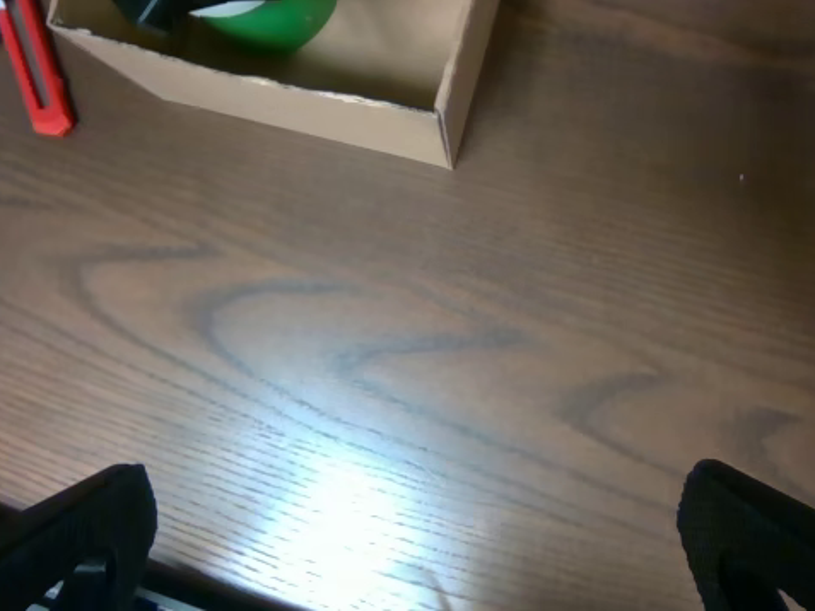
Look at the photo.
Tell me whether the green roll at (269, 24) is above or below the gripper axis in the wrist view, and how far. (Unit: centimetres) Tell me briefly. 8.4 cm up relative to the gripper axis.
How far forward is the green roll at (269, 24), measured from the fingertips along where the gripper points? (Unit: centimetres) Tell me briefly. 26.5 cm ahead.
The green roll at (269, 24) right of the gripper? No
